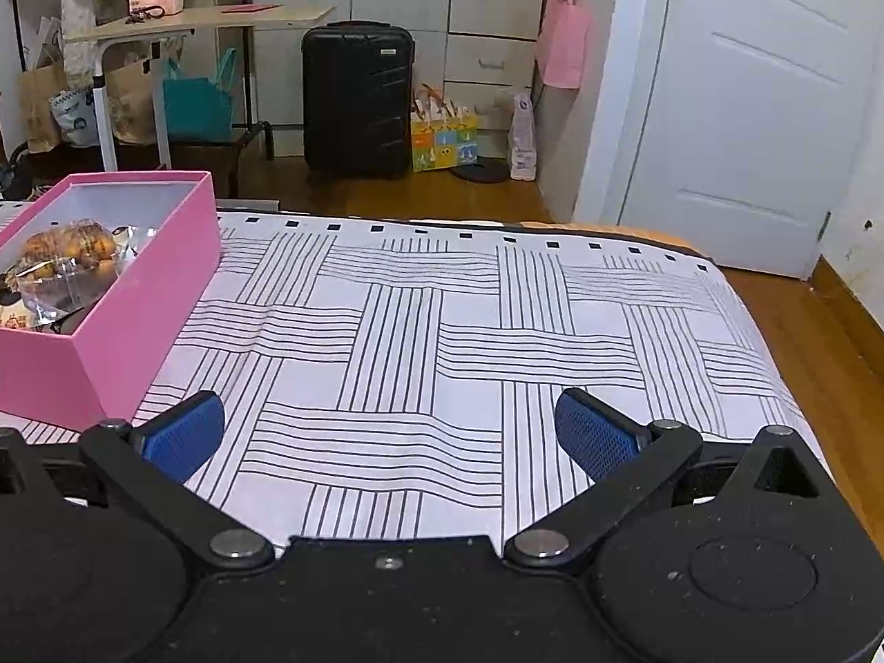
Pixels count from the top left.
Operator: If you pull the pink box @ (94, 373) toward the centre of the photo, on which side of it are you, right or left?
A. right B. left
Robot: A
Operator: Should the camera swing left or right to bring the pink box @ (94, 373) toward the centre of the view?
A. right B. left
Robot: B
